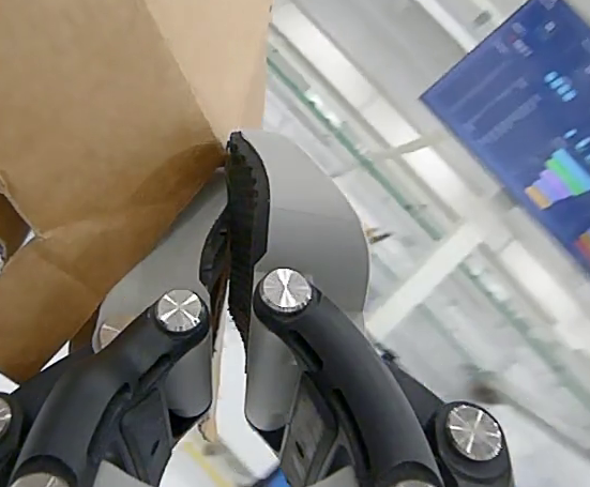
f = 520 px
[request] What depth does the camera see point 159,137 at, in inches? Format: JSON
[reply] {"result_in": 4.0}
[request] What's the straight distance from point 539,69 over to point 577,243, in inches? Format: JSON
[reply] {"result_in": 39.5}
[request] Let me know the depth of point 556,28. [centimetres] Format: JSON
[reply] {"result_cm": 268.5}
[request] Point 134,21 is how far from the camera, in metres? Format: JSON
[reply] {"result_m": 0.089}
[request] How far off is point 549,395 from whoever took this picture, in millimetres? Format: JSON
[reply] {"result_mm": 5142}
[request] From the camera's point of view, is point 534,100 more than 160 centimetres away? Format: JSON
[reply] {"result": true}
